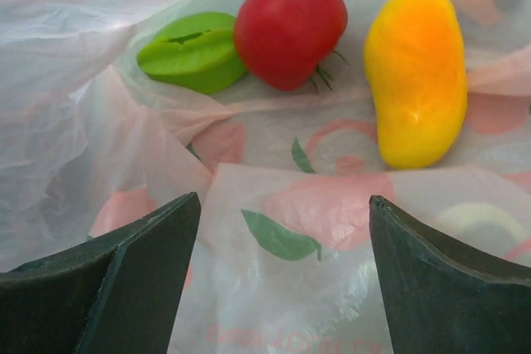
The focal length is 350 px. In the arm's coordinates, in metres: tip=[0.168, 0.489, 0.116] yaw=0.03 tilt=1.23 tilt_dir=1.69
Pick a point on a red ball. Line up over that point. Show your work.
Red ball: at (289, 28)
Going straight down, the gripper lands at: (302, 217)
Offset right in the picture ≈ -0.010 m
Offset up in the picture ≈ 0.130 m
Picture right, in the arm's axes = (cos(yaw), sin(yaw)) = (cos(0.03), sin(0.03)) = (1.000, 0.030)
Picture up, in the arm's axes = (-sin(yaw), cos(yaw)) = (-0.030, 1.000)
Move = offset right × picture right + offset up × picture up = -0.010 × (1.000, 0.030) + 0.130 × (-0.030, 1.000) = (-0.014, 0.130) m
New position = tip + move = (0.168, 0.489) + (-0.014, 0.130) = (0.154, 0.619) m
Length of the move = √((-0.014)² + 0.130²) = 0.131 m
Lined up already (within 0.02 m)? 0.131 ≥ 0.02, so no
